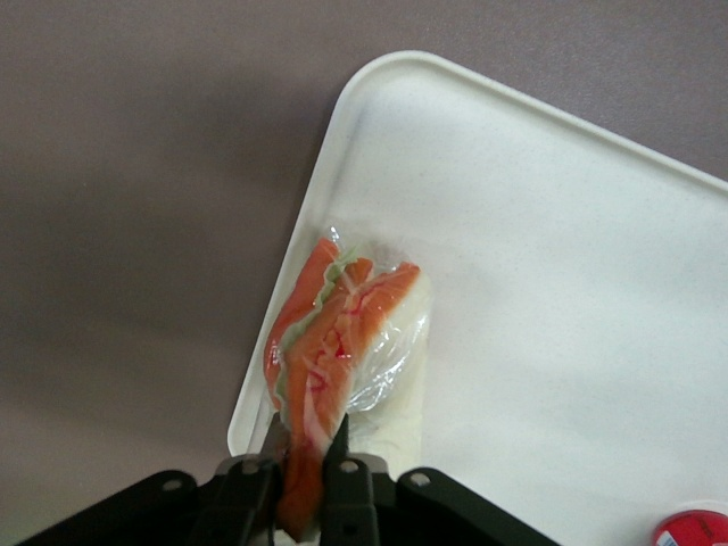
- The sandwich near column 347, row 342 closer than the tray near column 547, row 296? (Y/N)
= Y
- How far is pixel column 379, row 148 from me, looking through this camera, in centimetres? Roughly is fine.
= 21
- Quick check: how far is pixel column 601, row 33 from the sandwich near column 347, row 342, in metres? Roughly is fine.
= 0.17
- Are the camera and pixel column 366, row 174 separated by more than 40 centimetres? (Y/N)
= N
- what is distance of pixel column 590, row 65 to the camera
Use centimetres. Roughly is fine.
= 19
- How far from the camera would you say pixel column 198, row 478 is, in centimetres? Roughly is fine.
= 30
